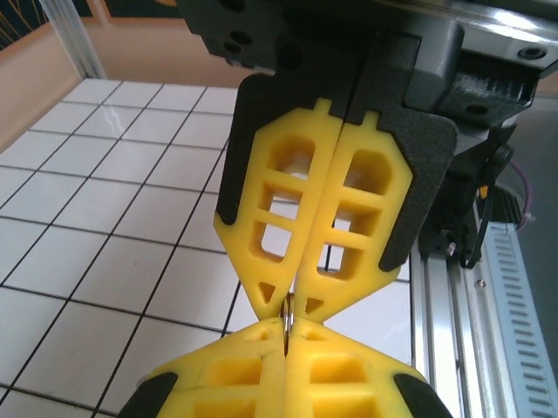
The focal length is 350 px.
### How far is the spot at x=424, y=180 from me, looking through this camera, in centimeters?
8.4 cm.

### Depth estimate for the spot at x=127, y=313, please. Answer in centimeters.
39.9 cm.

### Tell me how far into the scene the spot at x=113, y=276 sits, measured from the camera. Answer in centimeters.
43.3 cm.

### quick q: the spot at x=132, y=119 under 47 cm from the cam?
No.

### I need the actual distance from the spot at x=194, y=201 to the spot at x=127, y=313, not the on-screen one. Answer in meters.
0.182 m.

